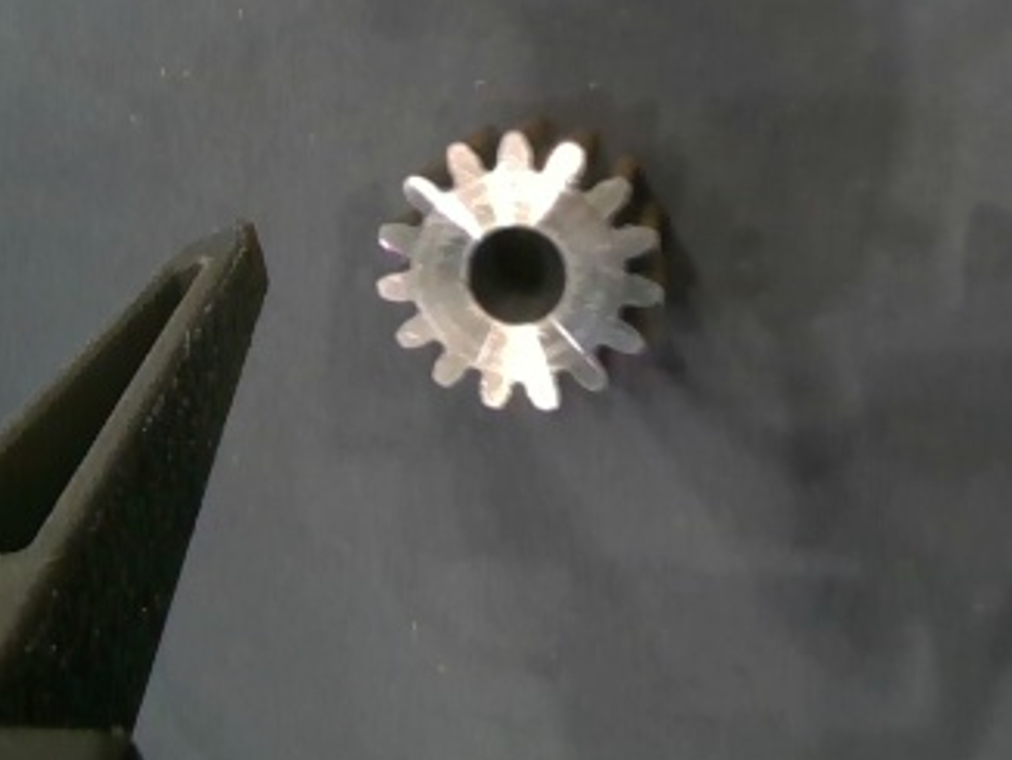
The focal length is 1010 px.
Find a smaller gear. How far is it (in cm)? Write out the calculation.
Pixel: (523, 271)
Edges: (440, 349), (611, 178)
Size in pixels = sqrt((611 - 440)^2 + (349 - 178)^2) = 242 px
True size ≈ 3.6 cm
Distance from the camera = focal length * true size / size in pixels = 1010 * 3.6 / 242 = 15.0 cm
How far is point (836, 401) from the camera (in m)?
0.173
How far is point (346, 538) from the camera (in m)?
0.188
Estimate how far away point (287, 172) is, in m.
0.171
